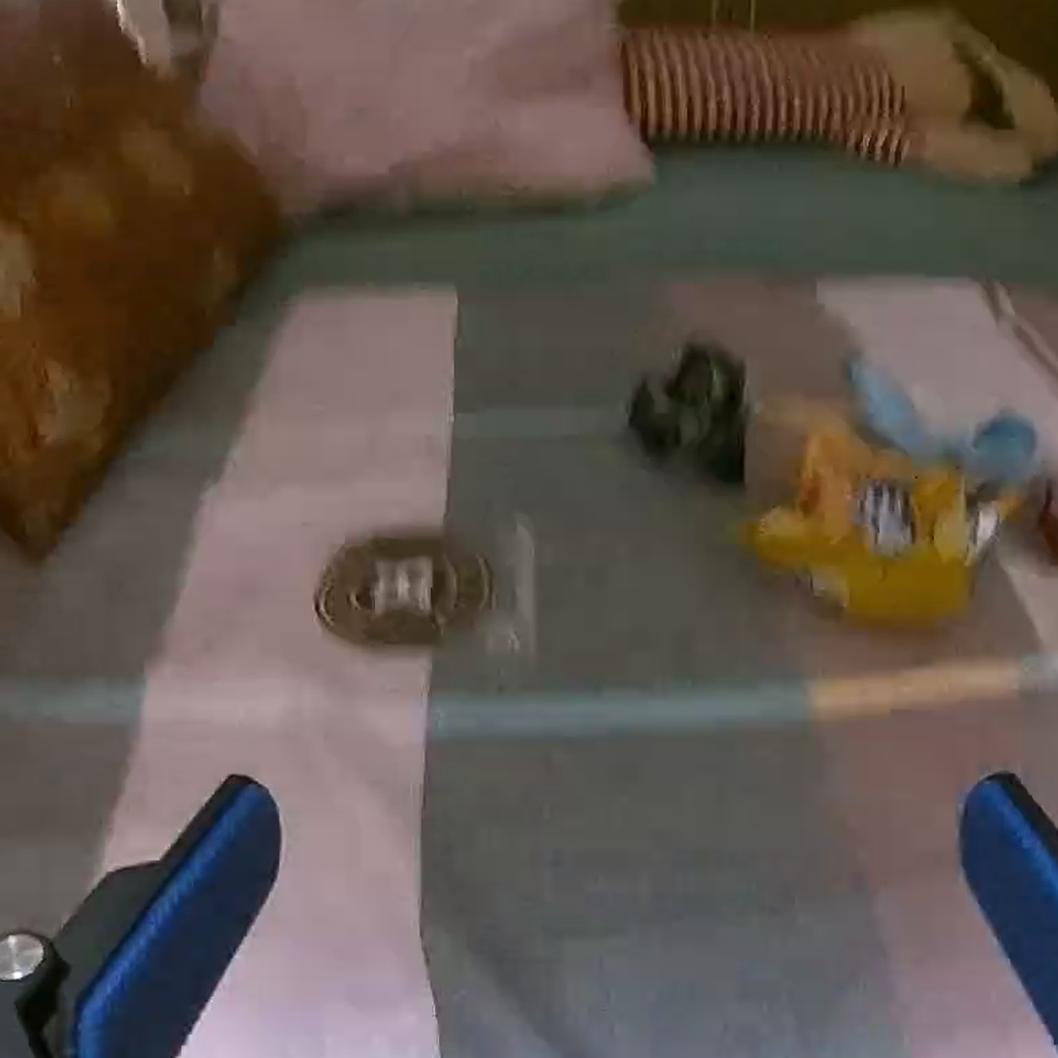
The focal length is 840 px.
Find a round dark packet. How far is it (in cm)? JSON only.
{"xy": [406, 589], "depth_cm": 37.2}
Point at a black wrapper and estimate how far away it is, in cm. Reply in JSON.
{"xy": [689, 409], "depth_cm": 42.2}
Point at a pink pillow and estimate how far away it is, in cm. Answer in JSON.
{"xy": [420, 82], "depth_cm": 73.7}
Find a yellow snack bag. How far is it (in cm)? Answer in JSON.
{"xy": [863, 525], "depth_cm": 35.6}
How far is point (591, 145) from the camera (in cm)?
77.4
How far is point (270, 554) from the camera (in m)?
0.39
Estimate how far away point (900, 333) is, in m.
0.57
